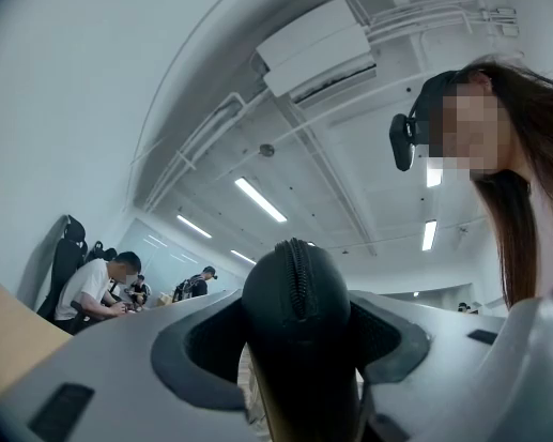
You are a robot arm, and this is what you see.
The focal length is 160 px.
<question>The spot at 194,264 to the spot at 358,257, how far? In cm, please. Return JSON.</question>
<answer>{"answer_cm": 574}</answer>
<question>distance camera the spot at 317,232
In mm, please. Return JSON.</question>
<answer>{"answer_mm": 4530}</answer>
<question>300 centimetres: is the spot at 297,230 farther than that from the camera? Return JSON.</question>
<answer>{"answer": true}</answer>
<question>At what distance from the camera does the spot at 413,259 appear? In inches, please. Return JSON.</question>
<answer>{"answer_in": 160}</answer>
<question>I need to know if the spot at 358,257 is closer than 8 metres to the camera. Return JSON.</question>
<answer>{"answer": true}</answer>
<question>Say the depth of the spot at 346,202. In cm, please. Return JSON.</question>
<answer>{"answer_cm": 314}</answer>
